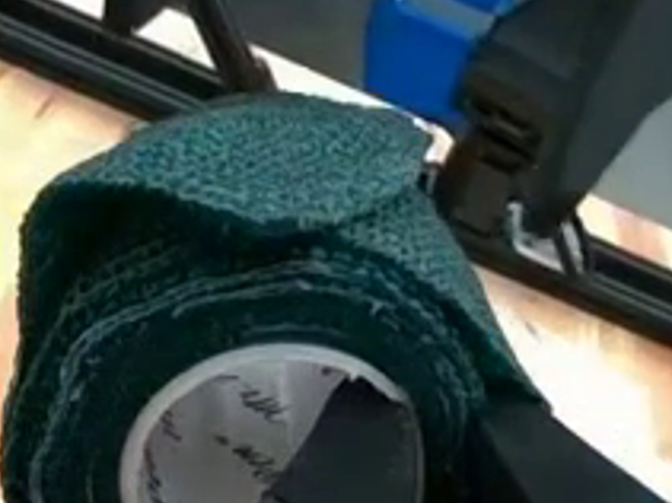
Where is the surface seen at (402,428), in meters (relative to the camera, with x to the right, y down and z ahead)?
(0.006, 0.015, 0.089)

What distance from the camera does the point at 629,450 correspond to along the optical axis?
0.563 metres

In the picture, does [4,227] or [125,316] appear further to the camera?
[4,227]

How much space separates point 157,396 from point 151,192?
0.021m

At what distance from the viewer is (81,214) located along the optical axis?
10.9 cm

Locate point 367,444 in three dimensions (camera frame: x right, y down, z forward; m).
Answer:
(0.003, 0.016, 0.085)

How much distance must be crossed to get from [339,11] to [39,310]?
298.5cm

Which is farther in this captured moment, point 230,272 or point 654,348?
point 654,348

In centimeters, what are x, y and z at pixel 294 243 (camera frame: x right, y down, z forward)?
(-0.4, -0.1, 10.1)

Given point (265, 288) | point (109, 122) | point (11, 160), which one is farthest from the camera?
point (109, 122)

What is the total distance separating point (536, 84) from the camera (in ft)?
1.972

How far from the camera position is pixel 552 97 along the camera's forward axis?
596 millimetres

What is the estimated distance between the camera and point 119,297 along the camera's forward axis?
0.331 feet

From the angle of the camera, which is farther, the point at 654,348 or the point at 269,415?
the point at 654,348

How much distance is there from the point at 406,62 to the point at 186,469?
6.249 ft

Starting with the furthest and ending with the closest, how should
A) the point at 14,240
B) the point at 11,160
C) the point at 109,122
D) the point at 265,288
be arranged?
the point at 109,122
the point at 11,160
the point at 14,240
the point at 265,288

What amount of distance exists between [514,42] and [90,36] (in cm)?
27.6

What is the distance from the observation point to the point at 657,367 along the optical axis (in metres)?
0.646

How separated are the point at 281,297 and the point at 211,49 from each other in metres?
0.545

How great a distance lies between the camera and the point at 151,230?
106mm

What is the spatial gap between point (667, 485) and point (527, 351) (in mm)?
106

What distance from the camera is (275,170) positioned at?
0.109 meters

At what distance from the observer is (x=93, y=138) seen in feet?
2.003
